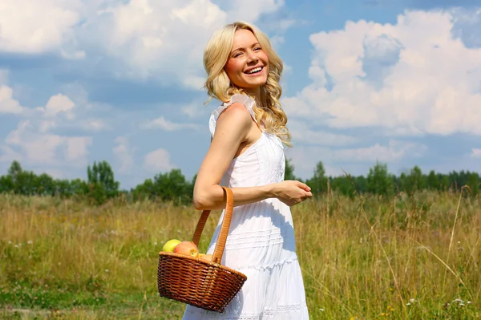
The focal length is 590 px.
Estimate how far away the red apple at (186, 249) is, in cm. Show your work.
Edge pixels: (174, 248), (198, 252)
True span ≈ 10.0 cm
Span in the image = sqrt((198 - 174)^2 + (252 - 248)^2) = 24 px
Depth = focal length * true span / span in the image = 590 * 10.0 / 24 = 245.8 cm
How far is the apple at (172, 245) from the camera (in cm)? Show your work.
Edge pixels: (175, 238), (165, 252)
True span ≈ 7.0 cm
Span in the image = sqrt((175 - 165)^2 + (252 - 238)^2) = 17 px
Depth = focal length * true span / span in the image = 590 * 7.0 / 17 = 242.9 cm
